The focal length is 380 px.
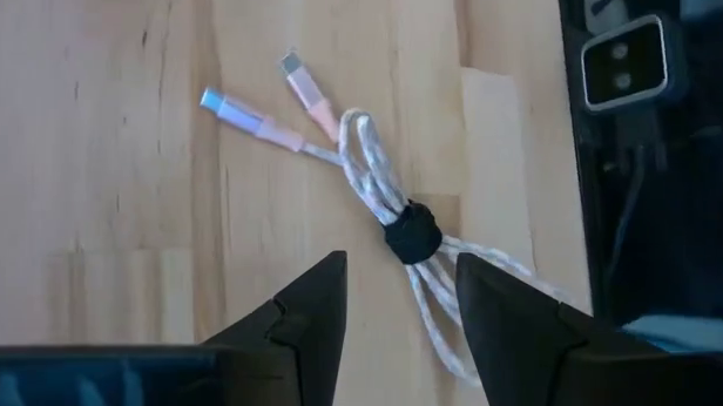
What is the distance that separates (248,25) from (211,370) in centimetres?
14.8

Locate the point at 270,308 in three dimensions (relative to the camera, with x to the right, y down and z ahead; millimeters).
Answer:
(-17, 20, 71)

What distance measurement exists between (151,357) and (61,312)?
0.106m

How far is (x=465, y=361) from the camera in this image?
177mm

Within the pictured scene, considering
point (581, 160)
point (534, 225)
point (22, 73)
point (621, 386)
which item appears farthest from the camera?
point (581, 160)

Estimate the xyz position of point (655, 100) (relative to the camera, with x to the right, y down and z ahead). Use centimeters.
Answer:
(16.4, -5.7, 20.8)

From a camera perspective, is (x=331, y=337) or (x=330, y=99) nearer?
(x=331, y=337)

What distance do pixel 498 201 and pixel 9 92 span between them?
0.203m

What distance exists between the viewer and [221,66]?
0.144 metres

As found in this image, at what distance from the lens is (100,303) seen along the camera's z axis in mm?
117

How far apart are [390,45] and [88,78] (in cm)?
12.4

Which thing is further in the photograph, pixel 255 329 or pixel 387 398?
pixel 387 398

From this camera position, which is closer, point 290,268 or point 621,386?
point 621,386

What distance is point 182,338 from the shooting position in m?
0.127

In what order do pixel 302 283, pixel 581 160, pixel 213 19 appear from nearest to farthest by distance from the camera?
pixel 302 283 → pixel 213 19 → pixel 581 160

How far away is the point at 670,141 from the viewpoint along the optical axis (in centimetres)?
21.5

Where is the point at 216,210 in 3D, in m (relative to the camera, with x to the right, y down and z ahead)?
(-0.052, 0.003, 0.137)

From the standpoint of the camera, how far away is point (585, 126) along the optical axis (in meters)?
0.242

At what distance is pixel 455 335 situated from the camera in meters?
0.179

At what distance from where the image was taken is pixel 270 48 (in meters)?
0.154

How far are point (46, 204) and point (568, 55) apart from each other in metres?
0.286

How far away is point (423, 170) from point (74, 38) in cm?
14.1

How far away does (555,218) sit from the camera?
0.227 metres
